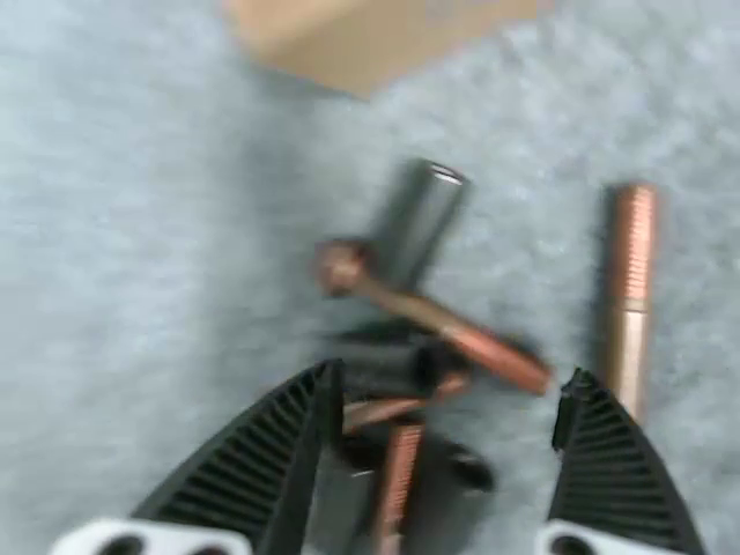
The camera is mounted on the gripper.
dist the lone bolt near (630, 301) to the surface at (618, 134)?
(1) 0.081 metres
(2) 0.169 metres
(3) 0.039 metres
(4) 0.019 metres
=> 3
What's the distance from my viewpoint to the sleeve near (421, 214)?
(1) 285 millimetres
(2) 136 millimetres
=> 2
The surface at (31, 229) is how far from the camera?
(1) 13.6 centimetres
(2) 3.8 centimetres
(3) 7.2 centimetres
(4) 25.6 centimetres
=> 4
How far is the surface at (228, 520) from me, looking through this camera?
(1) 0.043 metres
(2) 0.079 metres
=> 2
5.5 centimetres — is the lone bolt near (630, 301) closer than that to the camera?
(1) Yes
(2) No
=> 2
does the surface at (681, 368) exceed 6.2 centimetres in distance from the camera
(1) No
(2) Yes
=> 2
